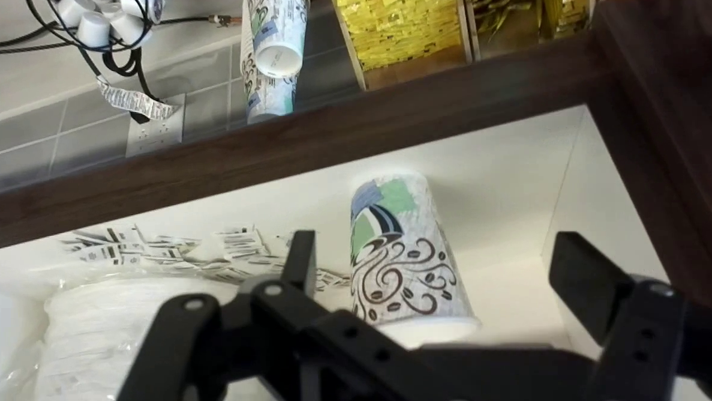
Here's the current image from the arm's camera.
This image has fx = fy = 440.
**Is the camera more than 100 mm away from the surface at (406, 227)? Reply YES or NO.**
YES

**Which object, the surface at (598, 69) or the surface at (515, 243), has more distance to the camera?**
the surface at (515, 243)

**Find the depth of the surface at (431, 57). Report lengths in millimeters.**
649 mm

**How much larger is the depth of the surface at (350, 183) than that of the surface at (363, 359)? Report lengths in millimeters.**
243 mm

